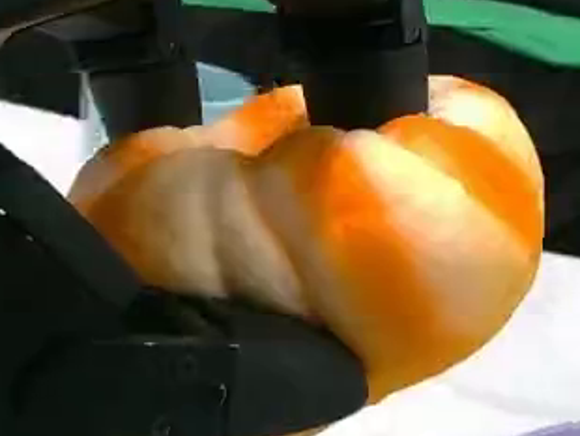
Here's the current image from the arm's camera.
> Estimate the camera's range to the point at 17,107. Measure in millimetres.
I'd say 543 mm.
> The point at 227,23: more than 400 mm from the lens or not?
yes
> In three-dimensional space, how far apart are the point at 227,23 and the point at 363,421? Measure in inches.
About 19.4 in.
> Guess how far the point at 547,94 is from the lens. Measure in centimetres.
Depth: 66.9 cm.
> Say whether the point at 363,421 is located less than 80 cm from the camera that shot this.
yes
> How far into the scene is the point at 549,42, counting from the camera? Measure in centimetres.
Maybe 69.7 cm.
